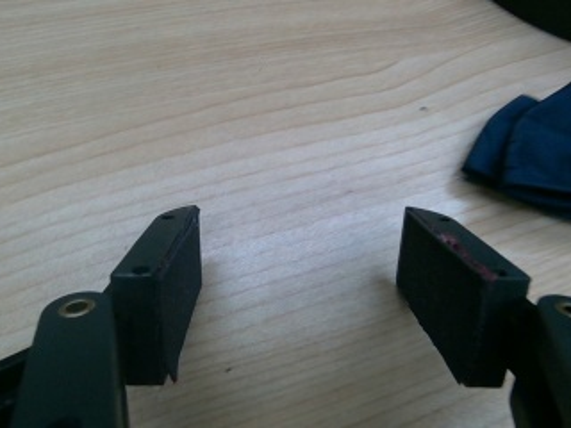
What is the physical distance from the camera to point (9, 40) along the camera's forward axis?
0.15 m

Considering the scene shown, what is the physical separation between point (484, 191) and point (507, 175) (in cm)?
1.2

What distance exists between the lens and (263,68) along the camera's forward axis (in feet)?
0.49

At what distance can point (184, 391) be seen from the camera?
95mm

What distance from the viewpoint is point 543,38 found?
166 mm

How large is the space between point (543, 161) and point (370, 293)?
6.5cm

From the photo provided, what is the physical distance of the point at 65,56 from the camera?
14.6cm

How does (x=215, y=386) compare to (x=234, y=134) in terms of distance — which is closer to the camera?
(x=215, y=386)

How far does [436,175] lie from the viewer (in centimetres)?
12.9

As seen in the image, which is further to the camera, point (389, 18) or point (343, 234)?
point (389, 18)

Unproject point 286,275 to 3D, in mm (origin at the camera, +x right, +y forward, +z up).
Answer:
(0, 110, -17)

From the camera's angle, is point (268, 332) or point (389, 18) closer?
point (268, 332)

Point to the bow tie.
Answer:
(564, 161)

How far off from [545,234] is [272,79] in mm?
104

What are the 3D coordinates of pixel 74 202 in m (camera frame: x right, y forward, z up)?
(-0.066, 0.116, 0.004)

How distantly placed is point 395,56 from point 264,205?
0.09 m

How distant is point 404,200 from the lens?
0.12 meters

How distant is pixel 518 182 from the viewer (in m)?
0.12
